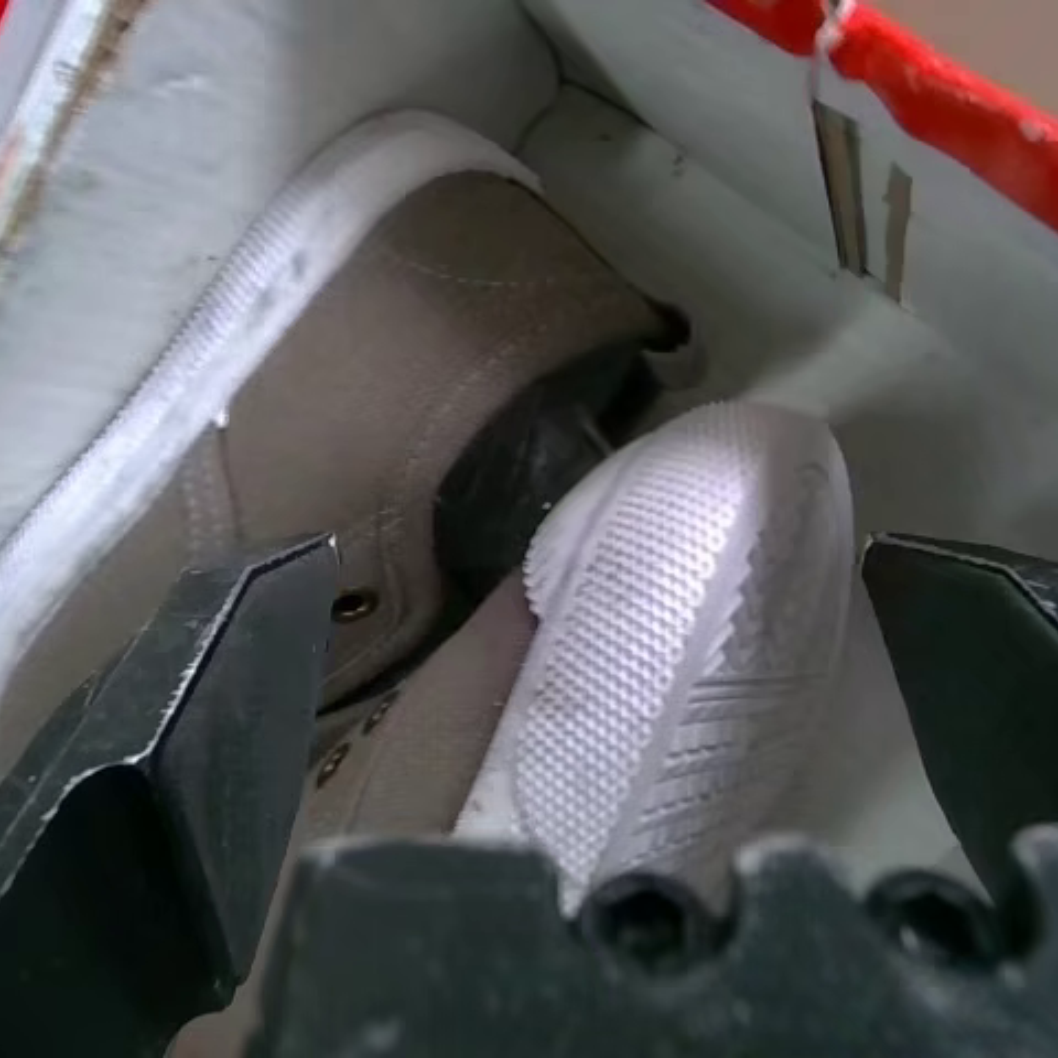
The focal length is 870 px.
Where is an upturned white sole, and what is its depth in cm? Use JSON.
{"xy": [691, 620], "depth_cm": 9.1}
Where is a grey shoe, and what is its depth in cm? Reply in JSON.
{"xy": [349, 441], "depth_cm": 12.6}
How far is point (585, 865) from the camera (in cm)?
8.9
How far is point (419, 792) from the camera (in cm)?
10.3
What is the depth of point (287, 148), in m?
0.128
